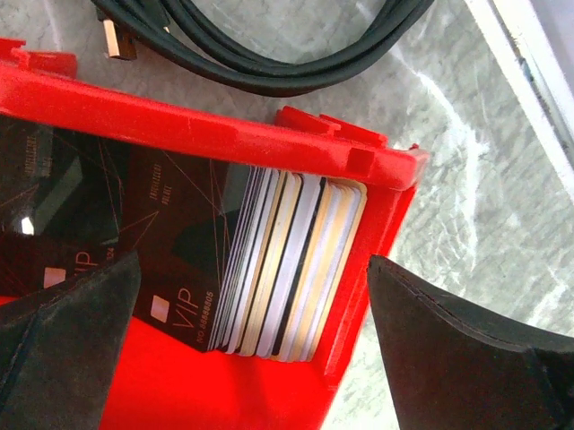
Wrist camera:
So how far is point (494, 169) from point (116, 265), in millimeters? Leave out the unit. 195
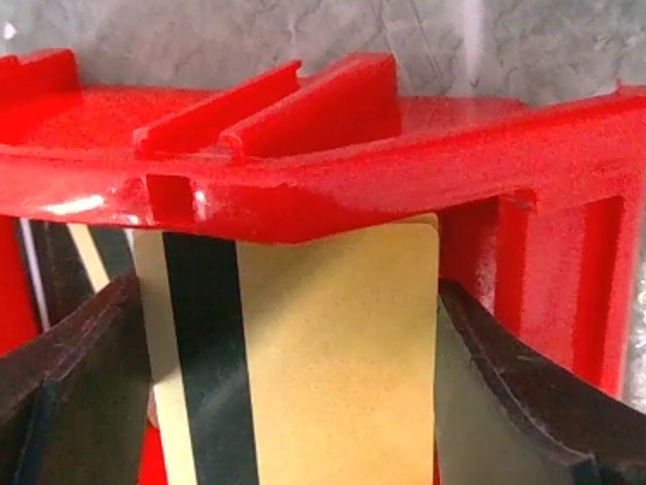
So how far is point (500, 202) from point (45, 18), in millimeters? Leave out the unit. 141
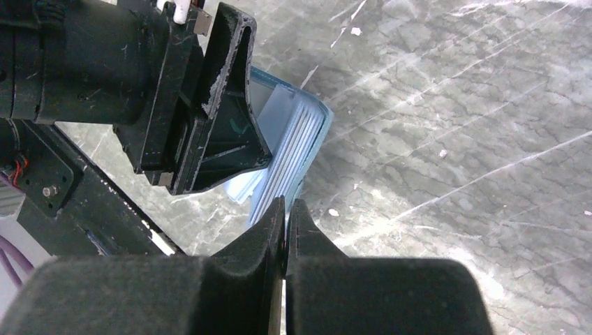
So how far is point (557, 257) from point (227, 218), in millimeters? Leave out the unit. 258
